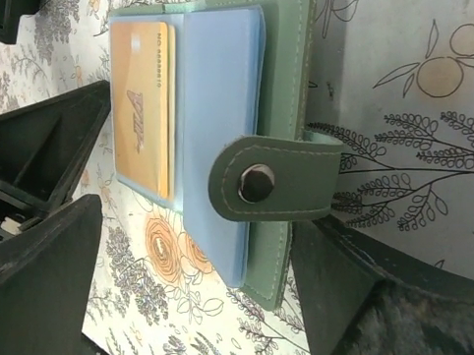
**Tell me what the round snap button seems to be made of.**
The snap button seems to be made of shiny metal.

**Is the snap strap at (266, 182) positioned less than 7 cm from the arm's fingertips? Format: JSON**
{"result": true}

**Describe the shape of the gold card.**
The gold card is a rectangle with rounded corners.

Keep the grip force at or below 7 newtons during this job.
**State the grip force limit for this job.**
7 newtons

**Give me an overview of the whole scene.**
A card holder with a snap strap lies open on a surface printed with flowers, leaves and branches. A gold card sits in the holder beside a pale blue part. Dark gripper parts show at the left and along the bottom of the view.

